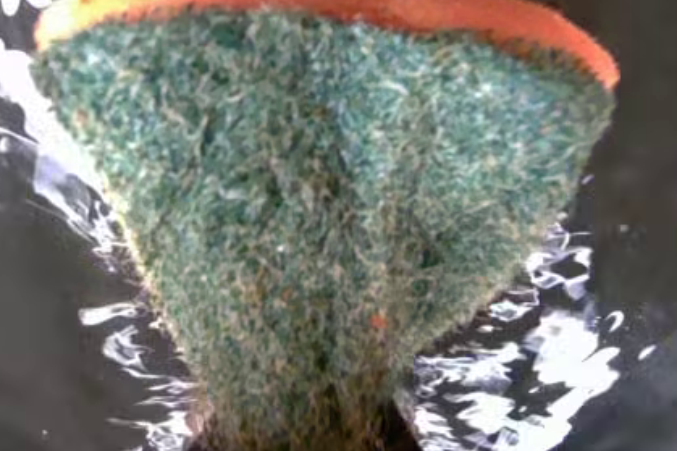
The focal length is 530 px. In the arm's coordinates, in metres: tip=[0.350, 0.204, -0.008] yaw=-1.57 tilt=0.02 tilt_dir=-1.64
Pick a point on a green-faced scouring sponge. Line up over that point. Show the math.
Green-faced scouring sponge: at (311, 212)
Going straight down, the gripper lands at: (305, 359)
Gap right in the picture ≈ 0.000 m
Gap up in the picture ≈ 0.039 m
Picture right, in the arm's axes = (cos(yaw), sin(yaw)) = (cos(-1.57), sin(-1.57)) = (0.001, -1.000)
Picture up, in the arm's axes = (-sin(yaw), cos(yaw)) = (1.000, 0.001)
Move = gap right · picture right + gap up · picture up = 0.000 · (0.001, -1.000) + 0.039 · (1.000, 0.001) = (0.039, 0.000) m
Target = tip + move = (0.350, 0.204) + (0.039, 0.000) = (0.389, 0.204) m
Length of the move = √(0.039² + 0.000²) = 0.039 m
Already lined up (within 0.02 m)? 0.039 ≥ 0.02, so no
